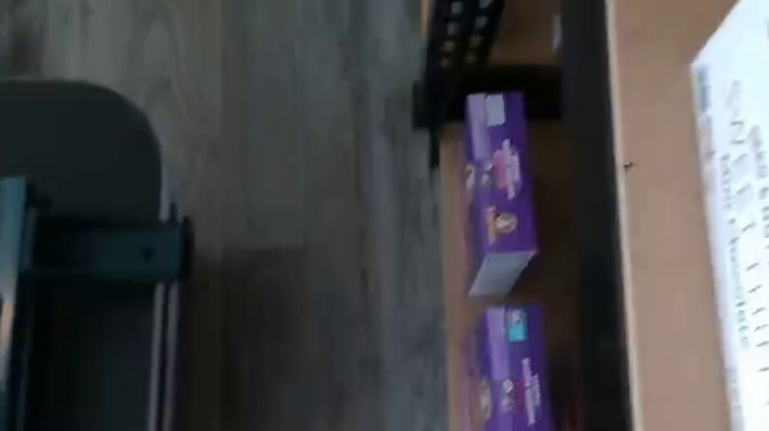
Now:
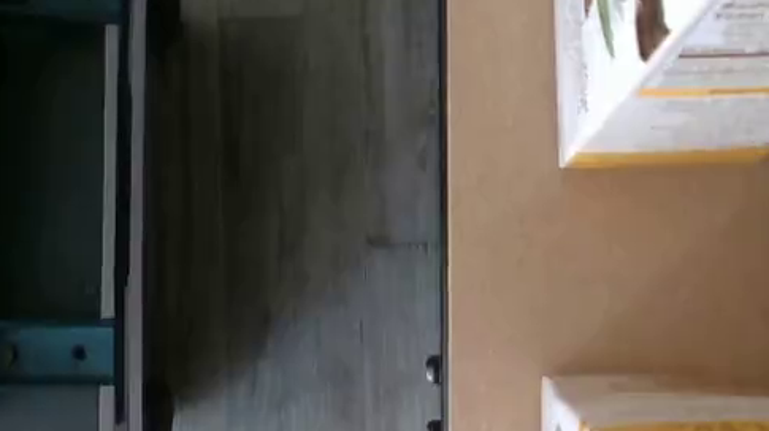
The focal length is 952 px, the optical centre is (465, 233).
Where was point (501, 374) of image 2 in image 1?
out of view
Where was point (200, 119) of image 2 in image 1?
[200, 350]
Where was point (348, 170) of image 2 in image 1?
[346, 397]
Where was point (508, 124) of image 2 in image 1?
out of view
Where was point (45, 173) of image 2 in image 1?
[89, 427]
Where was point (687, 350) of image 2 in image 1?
out of view
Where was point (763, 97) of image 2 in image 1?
out of view
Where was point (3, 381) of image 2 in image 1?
out of view
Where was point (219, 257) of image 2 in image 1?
out of view
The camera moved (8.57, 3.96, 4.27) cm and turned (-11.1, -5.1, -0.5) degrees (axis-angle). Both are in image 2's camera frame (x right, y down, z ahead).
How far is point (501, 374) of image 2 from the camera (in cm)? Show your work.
Same point in image 1: out of view, so can't triangulate
Depth: about 25.0 cm
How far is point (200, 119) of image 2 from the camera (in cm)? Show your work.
Same point in image 1: (200, 350)
Lens distortion: small
Without the rotation = (200, 350) rotated by (11.1, 5.1, 0.5) degrees = (290, 162)
Shift in x = 290 - 200 = 90 px
Pixels from centre = 290 - 465 = -175 px
Depth = (focal length * move right - pixels from centre * move ahead) / shift = (952 * 8.57 - (-175) * 4.27) / 90 = (8158.64 - (-747.25)) / 90 = 8905.89 / 90 = 99.0 cm
